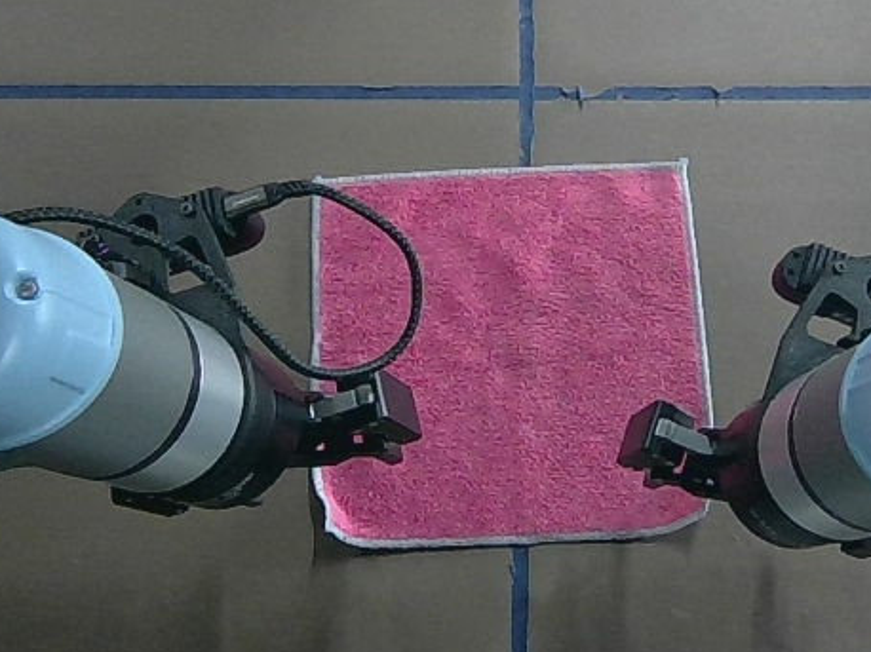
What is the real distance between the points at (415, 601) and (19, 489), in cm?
24.7
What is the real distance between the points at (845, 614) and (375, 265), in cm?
35.7
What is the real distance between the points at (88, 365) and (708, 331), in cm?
47.4
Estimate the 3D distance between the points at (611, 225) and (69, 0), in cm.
40.9
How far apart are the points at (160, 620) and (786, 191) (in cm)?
47.0
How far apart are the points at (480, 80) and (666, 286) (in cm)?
19.2
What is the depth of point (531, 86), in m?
0.90
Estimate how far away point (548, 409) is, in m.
0.81
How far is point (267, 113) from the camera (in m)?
0.90
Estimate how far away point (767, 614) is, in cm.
78.0
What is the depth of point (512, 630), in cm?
77.6
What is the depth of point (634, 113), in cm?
89.6
